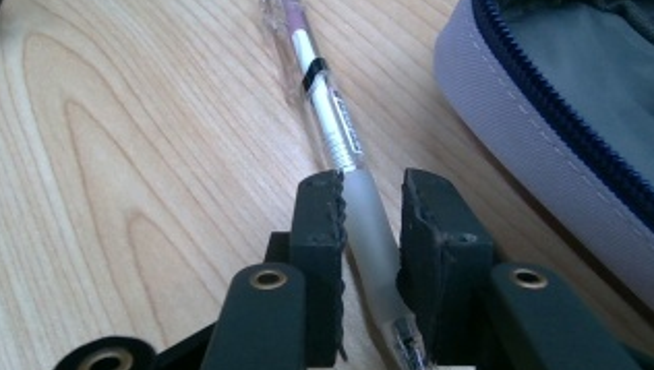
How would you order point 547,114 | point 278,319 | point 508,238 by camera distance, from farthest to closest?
point 508,238 → point 547,114 → point 278,319

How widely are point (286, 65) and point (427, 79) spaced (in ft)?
0.154

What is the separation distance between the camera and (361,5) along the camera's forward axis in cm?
16.8

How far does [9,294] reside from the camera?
110 millimetres

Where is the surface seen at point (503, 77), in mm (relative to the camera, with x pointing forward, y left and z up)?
(91, -36, 22)

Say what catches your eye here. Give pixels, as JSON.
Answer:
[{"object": "clear pen", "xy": [328, 114]}]

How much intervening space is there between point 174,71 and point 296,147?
0.171 ft

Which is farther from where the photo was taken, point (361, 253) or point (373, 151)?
point (373, 151)

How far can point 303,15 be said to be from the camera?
156mm

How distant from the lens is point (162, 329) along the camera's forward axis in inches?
4.14

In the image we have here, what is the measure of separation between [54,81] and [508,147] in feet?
0.458

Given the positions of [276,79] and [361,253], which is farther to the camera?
[276,79]

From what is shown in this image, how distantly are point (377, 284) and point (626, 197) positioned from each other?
0.153 feet

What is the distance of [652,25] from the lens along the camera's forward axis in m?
0.146

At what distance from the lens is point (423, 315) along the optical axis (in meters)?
0.079

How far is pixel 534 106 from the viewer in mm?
86

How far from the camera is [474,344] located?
0.074m

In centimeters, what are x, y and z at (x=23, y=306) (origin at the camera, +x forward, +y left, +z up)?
(10.8, 7.2, -2.9)
